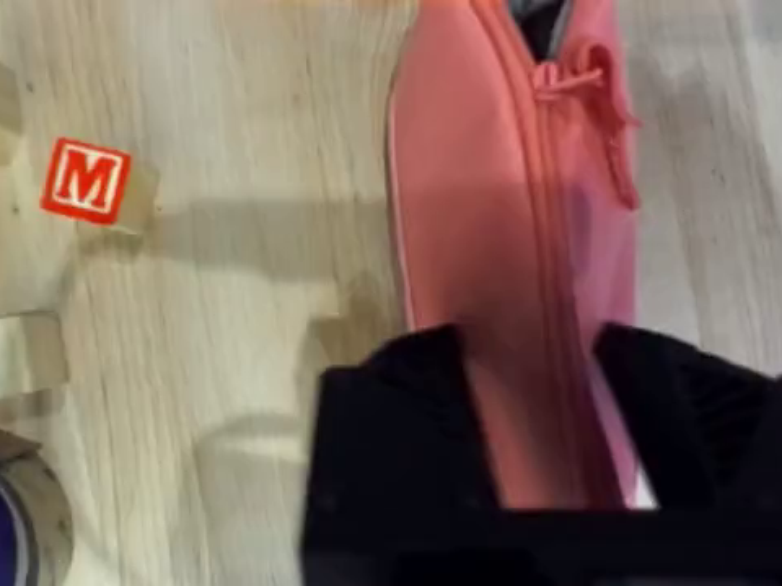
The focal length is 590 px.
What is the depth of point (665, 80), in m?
0.265
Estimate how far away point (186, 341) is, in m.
0.258
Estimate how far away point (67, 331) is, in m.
0.257
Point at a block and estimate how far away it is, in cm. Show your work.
Pixel: (101, 186)
Edges: (93, 222), (111, 149)
Apparent size = √((111 - 93)² + (222 - 149)²) = 75 px
True size ≈ 2.9 cm
Depth = focal length × true size / apparent size = 590 × 2.9 / 75 = 22.8 cm
